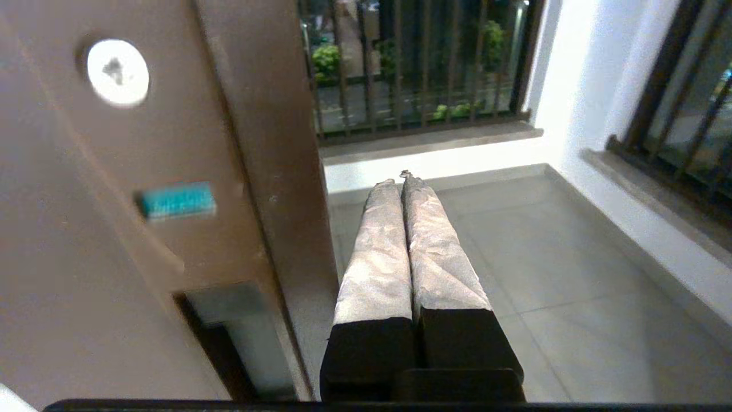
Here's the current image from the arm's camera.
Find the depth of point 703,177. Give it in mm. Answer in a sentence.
Looking through the camera, point 703,177 is about 1446mm away.
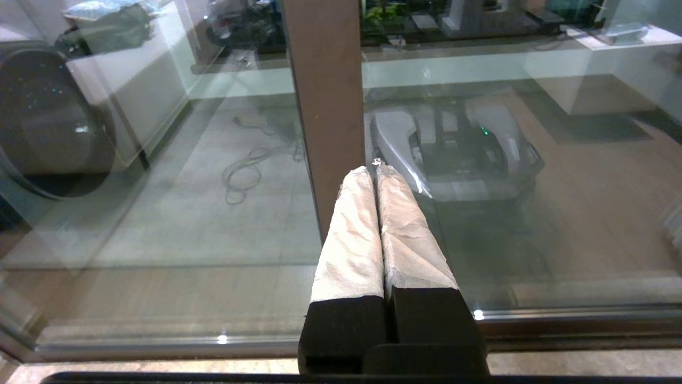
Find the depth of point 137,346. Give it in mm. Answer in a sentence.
Looking through the camera, point 137,346 is about 1002mm away.
